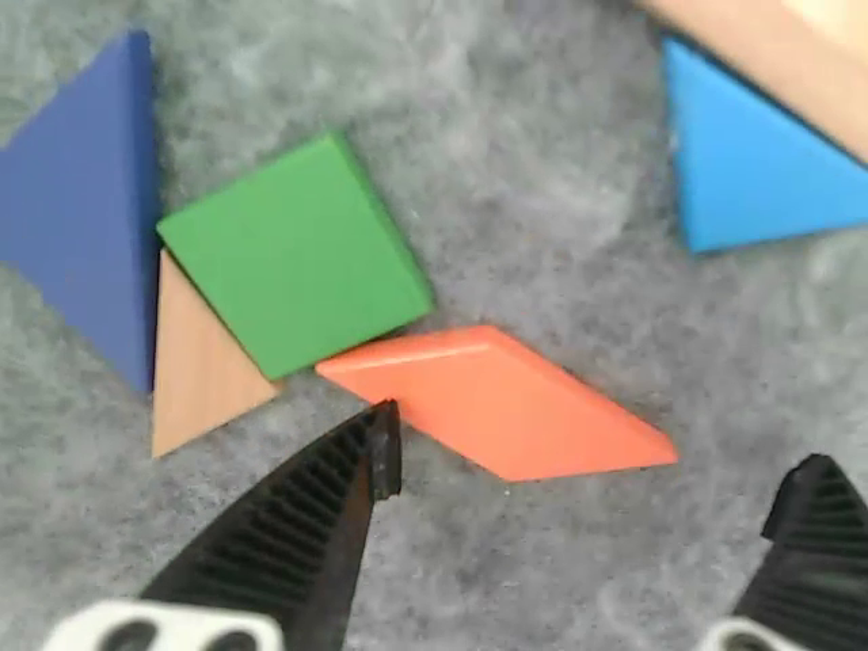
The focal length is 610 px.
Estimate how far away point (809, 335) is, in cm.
12.5
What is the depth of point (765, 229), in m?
0.108
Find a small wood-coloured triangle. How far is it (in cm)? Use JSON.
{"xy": [197, 358], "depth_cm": 11.9}
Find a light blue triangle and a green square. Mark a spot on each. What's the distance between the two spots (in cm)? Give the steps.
Light blue triangle: at (752, 149), depth: about 10.1 cm
Green square: at (292, 258), depth: about 11.0 cm
Difference across the image: about 8.0 cm
Depth difference = 11.0 - 10.1 = 0.9 cm
Total distance = sqrt(difference across the image^2 + depth difference^2) = sqrt(8.0^2 + 0.9^2) = 8.1 cm
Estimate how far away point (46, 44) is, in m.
0.102
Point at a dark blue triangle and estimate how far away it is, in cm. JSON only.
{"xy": [83, 204], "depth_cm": 10.5}
